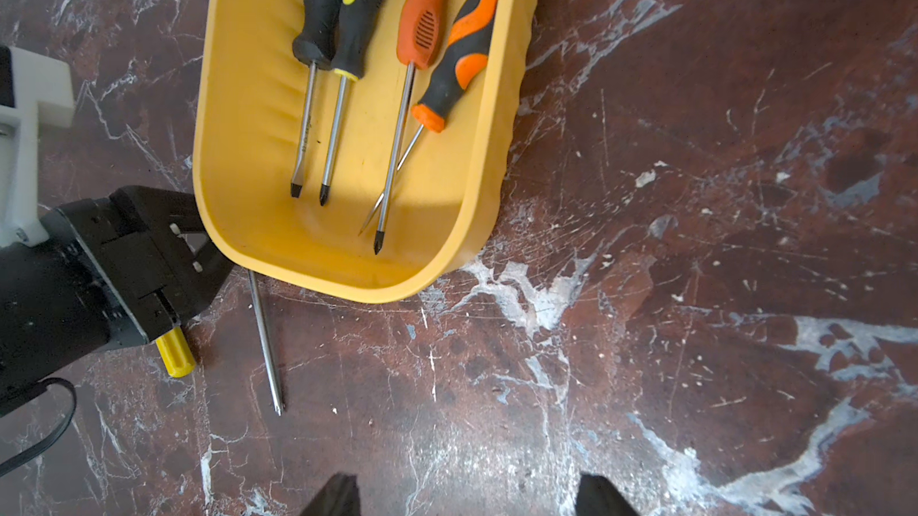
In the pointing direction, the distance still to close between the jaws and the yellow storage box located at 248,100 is 0.174 m.
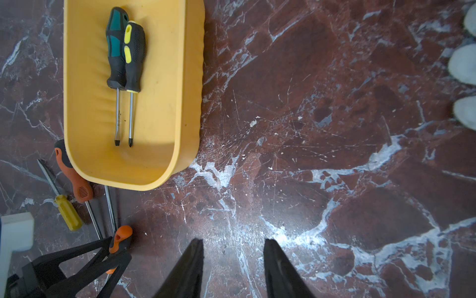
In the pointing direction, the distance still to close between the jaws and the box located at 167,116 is 0.164 m.
